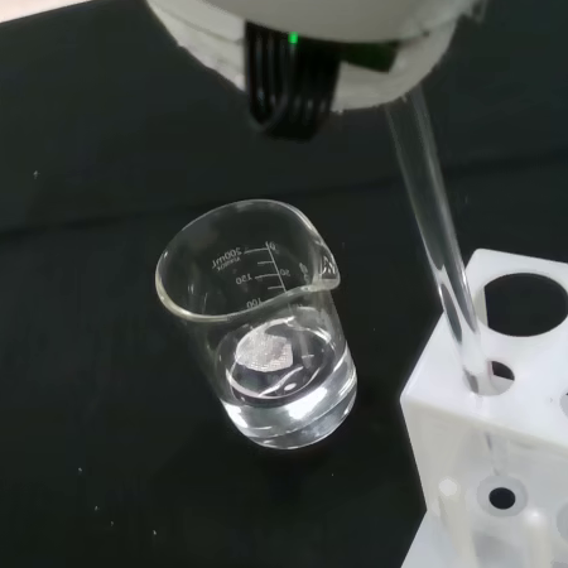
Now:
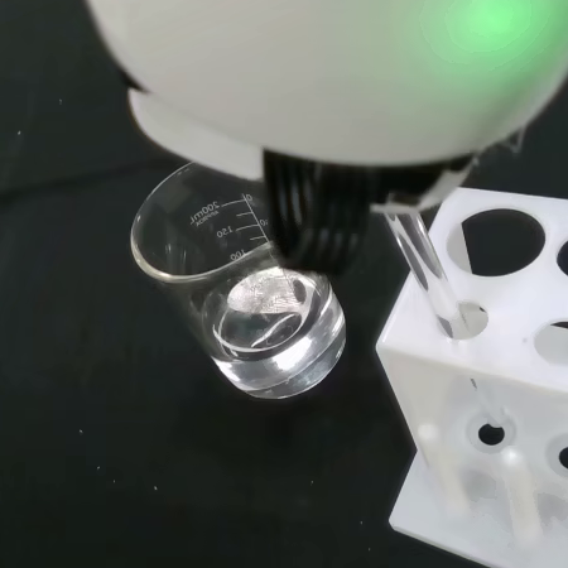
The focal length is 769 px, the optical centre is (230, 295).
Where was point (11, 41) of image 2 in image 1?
[34, 84]
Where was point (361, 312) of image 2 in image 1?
[374, 371]
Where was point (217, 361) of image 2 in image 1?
[227, 405]
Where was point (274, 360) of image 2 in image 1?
[284, 409]
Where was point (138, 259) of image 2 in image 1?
[161, 295]
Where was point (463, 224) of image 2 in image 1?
[487, 288]
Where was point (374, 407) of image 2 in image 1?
[383, 463]
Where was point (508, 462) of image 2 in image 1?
[531, 523]
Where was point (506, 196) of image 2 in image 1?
[531, 260]
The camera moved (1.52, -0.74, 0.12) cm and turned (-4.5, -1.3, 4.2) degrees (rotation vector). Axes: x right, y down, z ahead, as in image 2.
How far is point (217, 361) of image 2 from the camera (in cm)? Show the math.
In image 1: (227, 405)
Lens distortion: small
With the camera's turn undone = (227, 405) rotated by (4.5, 1.3, -4.2) degrees = (250, 343)
Parallax in x = 250 - 217 = 33 px
Pixels from centre = 250 - 230 = 20 px
Depth = (focal length * move right - pixels from centre * move ahead) / parallax = (769 * 1.52 - 20 * 0.12) / 33 = (1168.88 - 2.4) / 33 = 1166.48 / 33 = 35.3 cm
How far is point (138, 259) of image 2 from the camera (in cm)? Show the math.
In image 1: (161, 295)
Lens distortion: small
With the camera's turn undone = (161, 295) rotated by (4.5, 1.3, -4.2) degrees = (176, 239)
Parallax in x = 176 - 138 = 38 px
Pixels from centre = 176 - 230 = -54 px
Depth = (focal length * move right - pixels from centre * move ahead) / parallax = (769 * 1.52 - (-54) * 0.12) / 38 = (1168.88 - (-6.48)) / 38 = 1175.36 / 38 = 30.9 cm
